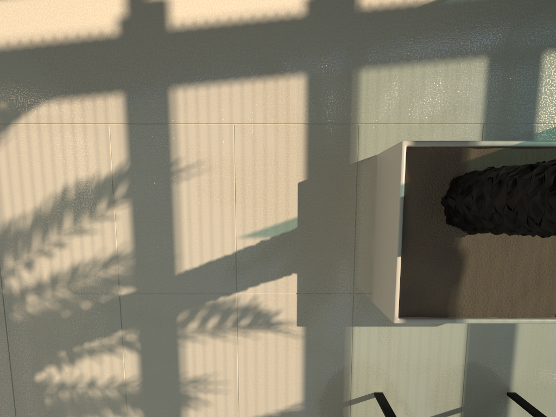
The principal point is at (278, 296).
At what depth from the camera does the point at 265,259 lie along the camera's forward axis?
3.28m

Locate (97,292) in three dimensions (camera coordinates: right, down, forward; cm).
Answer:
(-127, -3, 332)

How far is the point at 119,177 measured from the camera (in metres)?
3.18

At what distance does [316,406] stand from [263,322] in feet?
2.46

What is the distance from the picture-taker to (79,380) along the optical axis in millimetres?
3438

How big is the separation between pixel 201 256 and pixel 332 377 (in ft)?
4.18

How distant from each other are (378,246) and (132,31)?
209 centimetres

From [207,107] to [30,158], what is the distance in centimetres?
123

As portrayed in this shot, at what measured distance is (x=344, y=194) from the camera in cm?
320

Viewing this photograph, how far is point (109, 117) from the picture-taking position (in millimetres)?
3106

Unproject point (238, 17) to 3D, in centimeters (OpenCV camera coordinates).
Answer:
(-25, -177, 300)

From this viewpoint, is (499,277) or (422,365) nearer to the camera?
(499,277)

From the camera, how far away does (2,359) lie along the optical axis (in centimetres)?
341

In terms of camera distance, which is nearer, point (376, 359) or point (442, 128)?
point (442, 128)

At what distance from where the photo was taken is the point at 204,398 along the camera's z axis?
11.4 feet

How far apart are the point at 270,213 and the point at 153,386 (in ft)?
4.94

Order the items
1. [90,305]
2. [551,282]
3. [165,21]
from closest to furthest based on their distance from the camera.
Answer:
[551,282] → [165,21] → [90,305]

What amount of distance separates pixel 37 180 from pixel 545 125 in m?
3.40

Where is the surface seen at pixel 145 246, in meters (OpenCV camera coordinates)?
(-0.91, -0.34, 3.26)

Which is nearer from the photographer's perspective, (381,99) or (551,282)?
(551,282)

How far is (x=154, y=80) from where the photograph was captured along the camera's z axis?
306cm

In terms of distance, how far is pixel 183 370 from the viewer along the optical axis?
3.42 m

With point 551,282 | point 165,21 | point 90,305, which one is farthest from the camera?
point 90,305
